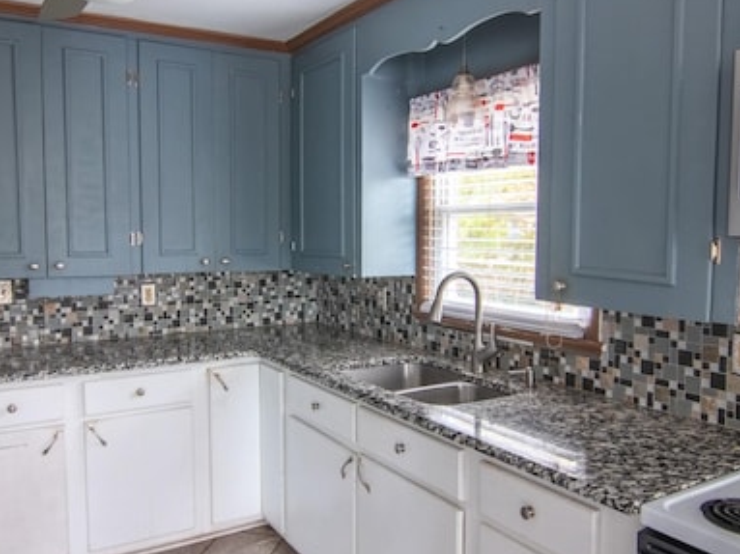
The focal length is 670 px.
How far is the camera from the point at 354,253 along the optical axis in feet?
9.67

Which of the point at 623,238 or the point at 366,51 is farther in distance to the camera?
the point at 366,51

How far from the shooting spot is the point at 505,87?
2.40 meters

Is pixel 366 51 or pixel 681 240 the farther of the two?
pixel 366 51

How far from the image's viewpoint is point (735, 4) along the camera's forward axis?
4.81ft

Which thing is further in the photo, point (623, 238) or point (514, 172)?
point (514, 172)

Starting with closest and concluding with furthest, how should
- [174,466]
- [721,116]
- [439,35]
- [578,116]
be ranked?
[721,116]
[578,116]
[439,35]
[174,466]

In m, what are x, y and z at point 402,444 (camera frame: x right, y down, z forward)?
(0.10, 0.51, 2.02)

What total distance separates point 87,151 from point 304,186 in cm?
101

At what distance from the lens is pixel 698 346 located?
6.03 feet

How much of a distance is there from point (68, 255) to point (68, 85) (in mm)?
738

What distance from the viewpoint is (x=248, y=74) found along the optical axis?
3.29m

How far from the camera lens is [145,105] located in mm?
3048

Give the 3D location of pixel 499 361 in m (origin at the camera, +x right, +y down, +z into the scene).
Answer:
(0.47, 0.31, 2.47)

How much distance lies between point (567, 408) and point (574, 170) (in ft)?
2.27

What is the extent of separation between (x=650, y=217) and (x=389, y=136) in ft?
4.86

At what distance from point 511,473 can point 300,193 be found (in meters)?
2.07

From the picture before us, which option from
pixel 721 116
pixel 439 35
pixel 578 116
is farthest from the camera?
pixel 439 35

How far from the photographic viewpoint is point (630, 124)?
1.70m

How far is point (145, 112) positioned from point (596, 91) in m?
2.08

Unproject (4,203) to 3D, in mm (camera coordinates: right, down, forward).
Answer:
(-1535, -309, 2753)

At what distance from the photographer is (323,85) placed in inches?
123

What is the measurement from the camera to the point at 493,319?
8.40 feet
